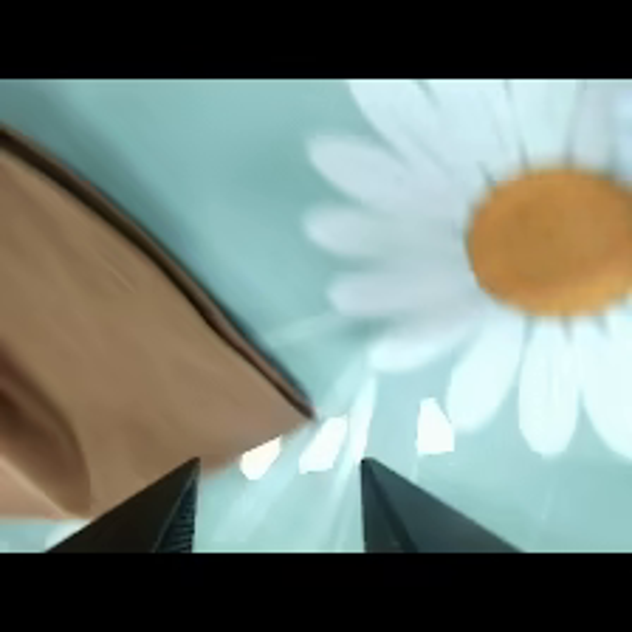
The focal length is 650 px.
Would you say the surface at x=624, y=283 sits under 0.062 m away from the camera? no
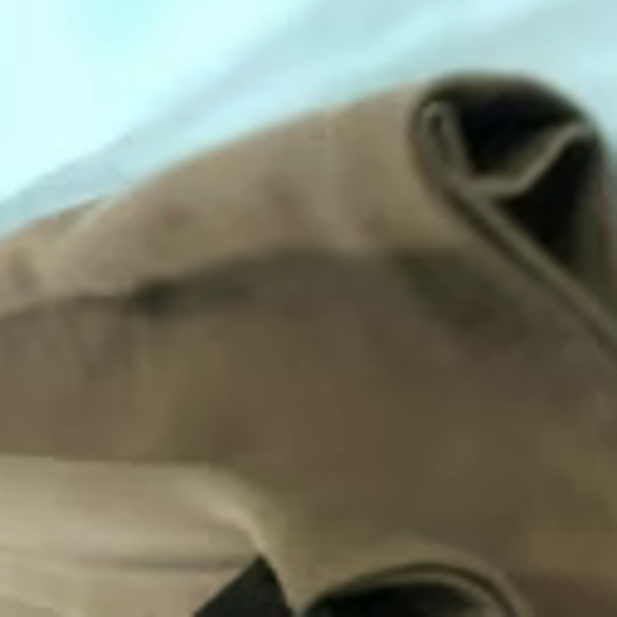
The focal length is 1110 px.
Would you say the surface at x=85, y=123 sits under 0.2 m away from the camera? no
